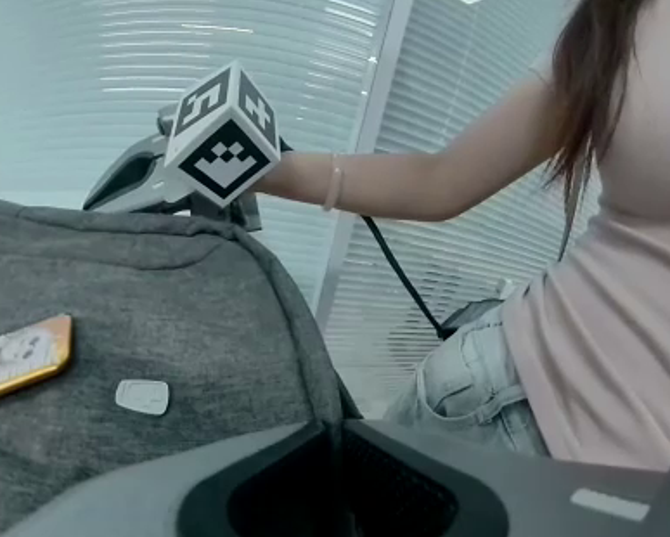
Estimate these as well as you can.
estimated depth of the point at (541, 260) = 74.4cm
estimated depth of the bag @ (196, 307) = 13.7cm
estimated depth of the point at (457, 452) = 6.8cm
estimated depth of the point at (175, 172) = 16.4cm
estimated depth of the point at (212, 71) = 38.9cm
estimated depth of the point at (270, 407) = 11.1cm
